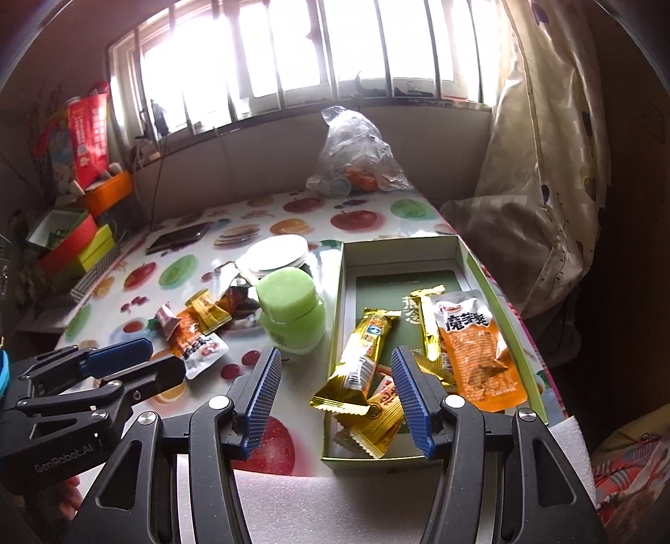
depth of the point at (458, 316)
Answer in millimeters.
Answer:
202 mm
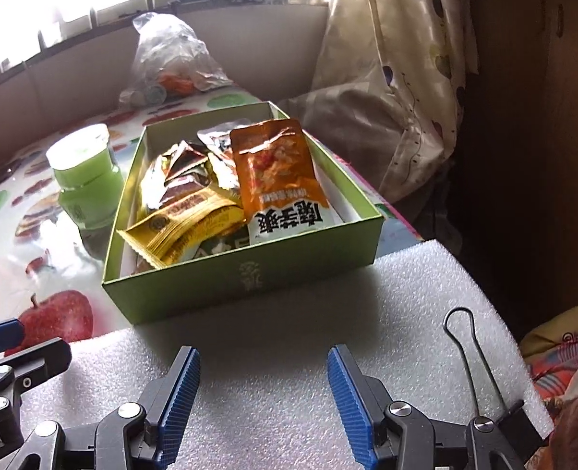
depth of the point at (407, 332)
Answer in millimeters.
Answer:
135 mm
